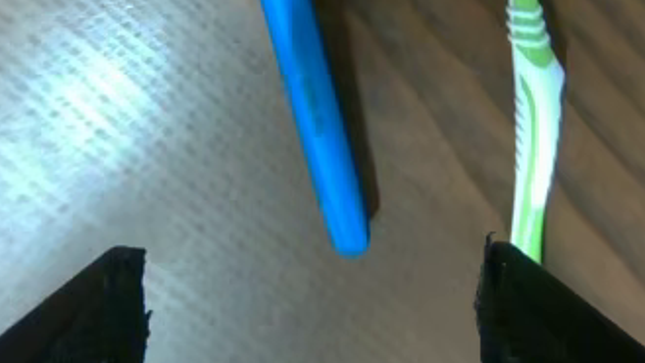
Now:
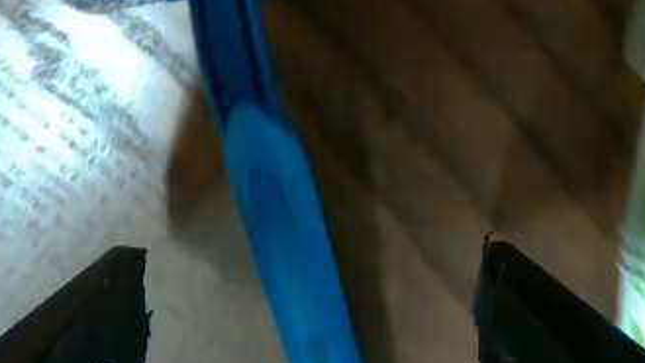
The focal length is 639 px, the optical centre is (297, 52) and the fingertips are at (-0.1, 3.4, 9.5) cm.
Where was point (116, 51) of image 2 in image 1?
out of view
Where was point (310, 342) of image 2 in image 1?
[304, 84]
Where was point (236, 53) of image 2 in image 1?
out of view
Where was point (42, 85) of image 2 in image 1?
out of view
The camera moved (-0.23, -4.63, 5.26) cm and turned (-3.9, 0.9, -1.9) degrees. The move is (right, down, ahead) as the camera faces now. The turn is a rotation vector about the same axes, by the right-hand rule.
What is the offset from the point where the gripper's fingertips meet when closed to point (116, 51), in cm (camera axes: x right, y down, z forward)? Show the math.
In image 1: out of view, so can't triangulate
Depth ~ 9.7 cm
Right of the camera = (x - centre x) * depth / focal length = (116 - 297) * 9.7 / 639 = -2.7 cm
Down from the camera = (y - centre y) * depth / focal length = (51 - 52) * 9.7 / 639 = 0.0 cm
Offset = (right, down, depth) - fingertips = (-2.7, 0.0, 9.7) - (-0.1, 3.4, 9.5) = (-2.6, -3.4, 0.2) cm
Would closing now pinch that exact spot? no
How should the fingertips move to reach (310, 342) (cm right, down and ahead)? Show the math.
In image 1: (304, 84)
Lens distortion: small
Without the rotation = (304, 84) rotated by (3.9, -0.9, 1.9) degrees = (294, 41)
Parallax in y = 41 - 342 = -301 px
Pixels from centre = 41 - 52 = -11 px
Depth = (focal length * move down - pixels from centre * move ahead) / parallax = (639 * (-4.63) - (-11) * 5.26) / (-301) = (-2958.57 - (-57.86)) / (-301) = -2900.71 / (-301) = 9.6 cm
Right of the camera = (x - centre x) * depth / focal length = (310 - 297) * 9.6 / 639 = 0.2 cm
Down from the camera = (y - centre y) * depth / focal length = (342 - 52) * 9.6 / 639 = 4.4 cm
Offset = (right, down, depth) - fingertips = (0.2, 4.4, 9.6) - (-0.1, 3.4, 9.5) = (0.3, 1.0, 0.1) cm
Would closing now pinch that exact spot? yes
